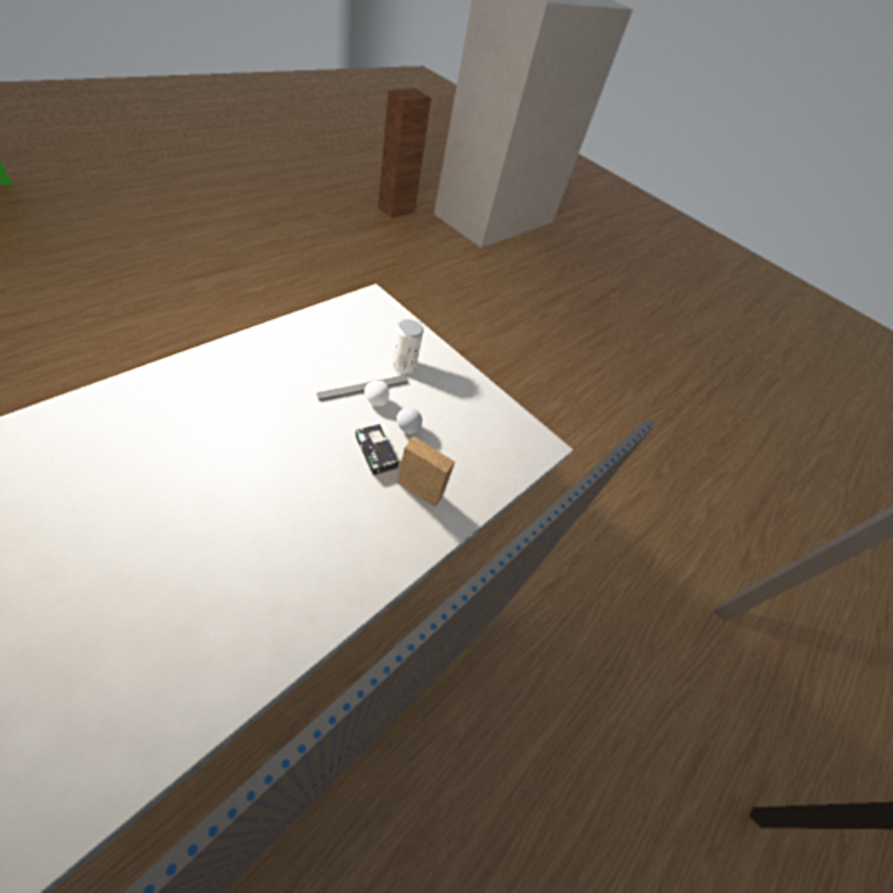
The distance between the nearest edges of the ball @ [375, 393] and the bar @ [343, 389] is 0.5 inches.
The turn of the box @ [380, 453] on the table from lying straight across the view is 64 degrees.
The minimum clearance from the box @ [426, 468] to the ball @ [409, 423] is 3.6 inches.
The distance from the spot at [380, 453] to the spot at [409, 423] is 3.7 inches.
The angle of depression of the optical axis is 50 degrees.
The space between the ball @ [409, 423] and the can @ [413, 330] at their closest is 5.5 inches.
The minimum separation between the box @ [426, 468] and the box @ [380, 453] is 0.7 inches.
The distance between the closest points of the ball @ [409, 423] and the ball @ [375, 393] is 1.8 inches.
